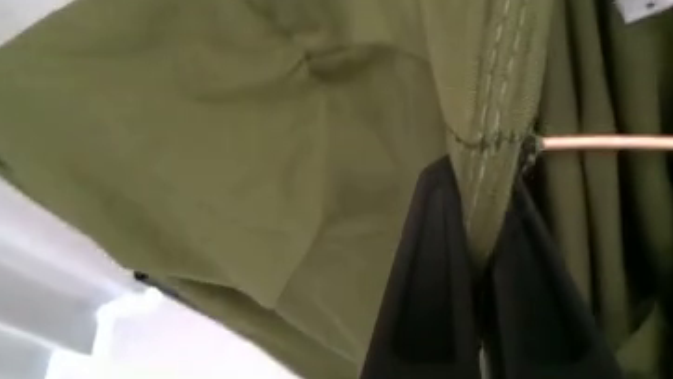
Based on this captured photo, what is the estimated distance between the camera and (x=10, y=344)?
5.075ft

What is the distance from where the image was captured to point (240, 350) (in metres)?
1.442

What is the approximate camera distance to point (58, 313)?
5.152 feet

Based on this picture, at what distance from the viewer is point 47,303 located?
1542 millimetres

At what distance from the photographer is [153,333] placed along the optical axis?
158.4cm

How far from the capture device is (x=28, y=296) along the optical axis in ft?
4.927

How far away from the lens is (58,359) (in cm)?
164.2

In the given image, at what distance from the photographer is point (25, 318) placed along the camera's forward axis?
1.515m

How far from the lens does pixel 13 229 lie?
1.358 metres
